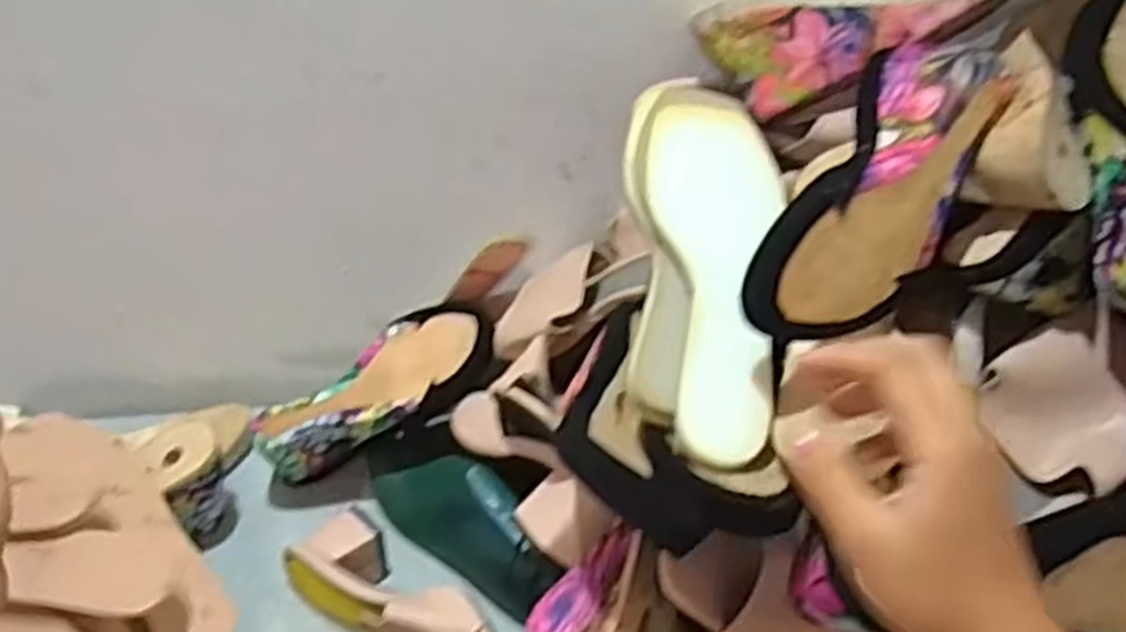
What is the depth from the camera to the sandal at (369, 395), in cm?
75.8
